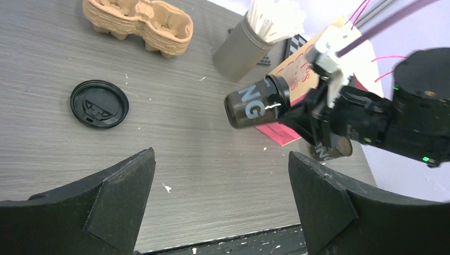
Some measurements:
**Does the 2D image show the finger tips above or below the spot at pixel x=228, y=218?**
above

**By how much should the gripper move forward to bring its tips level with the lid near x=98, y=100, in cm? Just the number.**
22.2

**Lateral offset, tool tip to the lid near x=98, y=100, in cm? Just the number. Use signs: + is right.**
-22.6

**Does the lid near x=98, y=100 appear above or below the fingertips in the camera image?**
above

